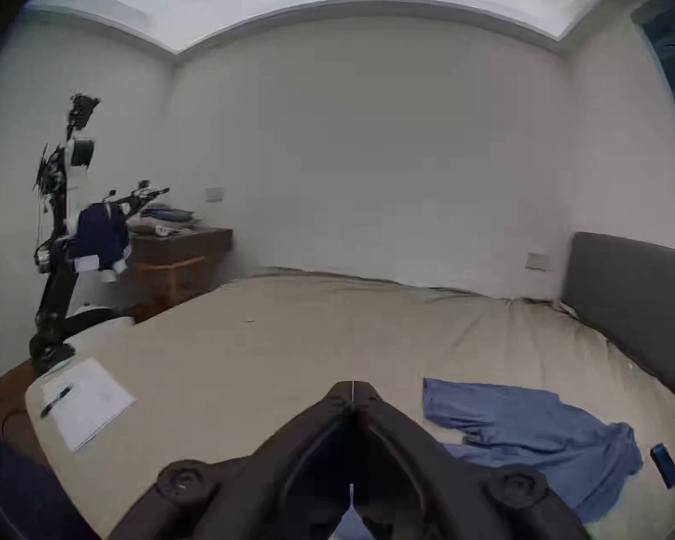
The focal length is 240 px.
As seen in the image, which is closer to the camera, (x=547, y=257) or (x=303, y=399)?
(x=303, y=399)

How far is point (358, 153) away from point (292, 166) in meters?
0.42

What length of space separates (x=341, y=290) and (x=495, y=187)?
3.462 ft

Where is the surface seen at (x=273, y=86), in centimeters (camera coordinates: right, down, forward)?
(-46.1, -125.4, 131.0)

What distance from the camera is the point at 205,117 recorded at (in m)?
1.47

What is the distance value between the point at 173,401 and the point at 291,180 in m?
1.32

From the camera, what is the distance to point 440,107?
1.11 meters

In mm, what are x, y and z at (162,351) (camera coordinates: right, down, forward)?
(-498, 222, 542)

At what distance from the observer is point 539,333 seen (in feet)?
2.46

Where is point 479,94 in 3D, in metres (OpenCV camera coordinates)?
(0.816, -1.069, 1.021)

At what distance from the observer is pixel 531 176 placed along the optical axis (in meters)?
1.05

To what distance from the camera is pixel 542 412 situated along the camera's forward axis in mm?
350

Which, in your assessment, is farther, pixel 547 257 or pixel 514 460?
pixel 547 257

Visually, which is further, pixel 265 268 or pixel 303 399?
pixel 265 268

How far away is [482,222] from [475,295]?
42.9 cm

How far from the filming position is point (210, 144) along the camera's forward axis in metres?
1.50

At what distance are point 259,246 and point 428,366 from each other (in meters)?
1.31

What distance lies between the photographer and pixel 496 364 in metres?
0.57

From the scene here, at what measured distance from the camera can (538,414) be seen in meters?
0.35

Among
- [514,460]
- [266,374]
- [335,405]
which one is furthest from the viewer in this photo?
[266,374]

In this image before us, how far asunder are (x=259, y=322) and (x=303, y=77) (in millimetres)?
1515

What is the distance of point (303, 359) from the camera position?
60.6cm

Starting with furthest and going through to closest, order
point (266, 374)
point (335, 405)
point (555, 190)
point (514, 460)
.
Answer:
point (555, 190)
point (266, 374)
point (514, 460)
point (335, 405)
